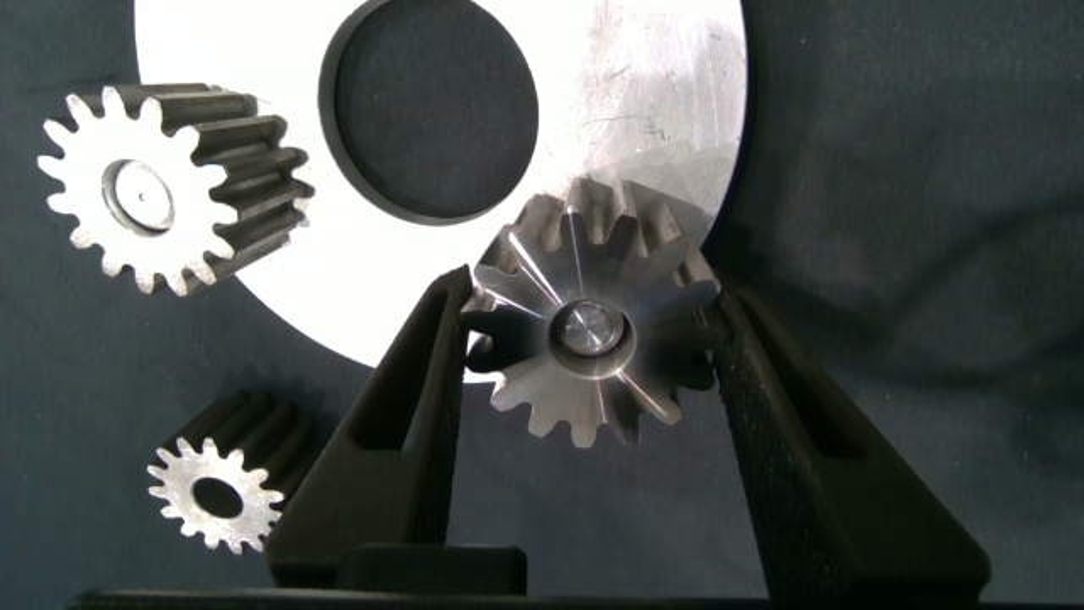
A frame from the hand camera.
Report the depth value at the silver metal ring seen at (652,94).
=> About 115 mm
